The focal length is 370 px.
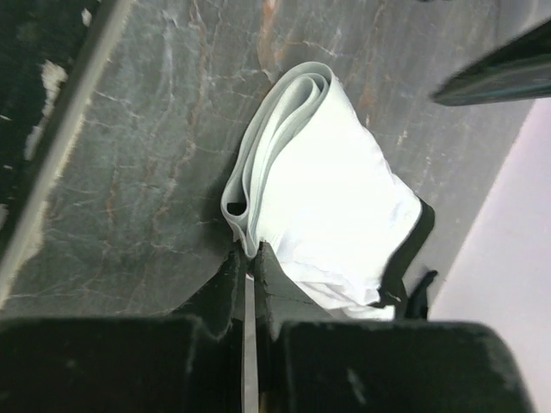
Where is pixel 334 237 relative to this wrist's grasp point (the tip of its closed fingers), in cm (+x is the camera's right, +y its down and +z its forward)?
(3.9, -0.2, 4.1)

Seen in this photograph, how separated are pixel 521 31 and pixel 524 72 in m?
0.35

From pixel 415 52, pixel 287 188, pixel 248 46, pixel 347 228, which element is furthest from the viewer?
pixel 415 52

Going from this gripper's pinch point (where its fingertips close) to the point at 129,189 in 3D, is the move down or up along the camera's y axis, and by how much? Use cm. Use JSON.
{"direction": "up", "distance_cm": 2.3}

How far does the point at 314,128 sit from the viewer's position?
15.0 cm

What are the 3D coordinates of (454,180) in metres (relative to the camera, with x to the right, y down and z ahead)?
(0.203, -0.030, 0.434)

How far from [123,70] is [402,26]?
16.8 centimetres

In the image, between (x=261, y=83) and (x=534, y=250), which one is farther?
(x=534, y=250)

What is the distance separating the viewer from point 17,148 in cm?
8.5

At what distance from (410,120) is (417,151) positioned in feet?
0.14

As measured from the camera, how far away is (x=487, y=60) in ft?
0.41

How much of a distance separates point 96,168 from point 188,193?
1.43 inches

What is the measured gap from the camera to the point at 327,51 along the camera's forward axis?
164mm

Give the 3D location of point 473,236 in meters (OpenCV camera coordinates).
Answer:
(0.360, 0.054, 0.692)

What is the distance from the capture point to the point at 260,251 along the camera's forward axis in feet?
0.42

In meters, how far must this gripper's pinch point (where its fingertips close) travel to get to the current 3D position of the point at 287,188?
0.03

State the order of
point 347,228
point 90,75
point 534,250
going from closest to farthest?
point 90,75, point 347,228, point 534,250

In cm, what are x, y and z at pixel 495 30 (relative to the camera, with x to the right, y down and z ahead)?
(19.5, -15.6, 33.9)

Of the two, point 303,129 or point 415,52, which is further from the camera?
point 415,52

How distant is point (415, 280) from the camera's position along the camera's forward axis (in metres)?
0.48

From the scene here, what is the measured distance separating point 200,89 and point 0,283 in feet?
0.26

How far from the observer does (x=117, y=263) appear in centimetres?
12.0

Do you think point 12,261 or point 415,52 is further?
point 415,52

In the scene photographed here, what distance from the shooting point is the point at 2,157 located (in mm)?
84

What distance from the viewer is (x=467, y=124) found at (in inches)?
15.22

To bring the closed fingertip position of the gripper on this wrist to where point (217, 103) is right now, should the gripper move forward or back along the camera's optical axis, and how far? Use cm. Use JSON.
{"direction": "back", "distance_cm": 2.1}

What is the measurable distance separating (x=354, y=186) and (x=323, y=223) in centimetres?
2.6
